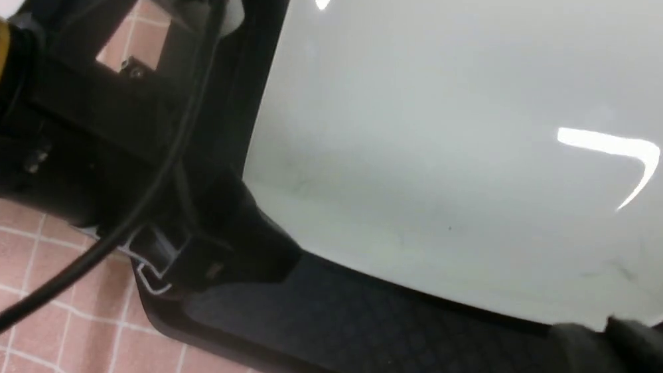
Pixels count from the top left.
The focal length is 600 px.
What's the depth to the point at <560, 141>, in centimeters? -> roughly 30 cm
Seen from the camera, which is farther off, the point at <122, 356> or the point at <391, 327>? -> the point at <122, 356>
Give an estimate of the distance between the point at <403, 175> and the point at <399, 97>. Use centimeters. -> roughly 5 cm
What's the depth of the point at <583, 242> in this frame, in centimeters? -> roughly 29 cm
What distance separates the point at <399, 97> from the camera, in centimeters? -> roughly 35 cm
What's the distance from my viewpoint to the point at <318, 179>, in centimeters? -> roughly 36 cm
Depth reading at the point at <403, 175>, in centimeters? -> roughly 34 cm
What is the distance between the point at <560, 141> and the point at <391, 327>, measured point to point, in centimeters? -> roughly 13 cm
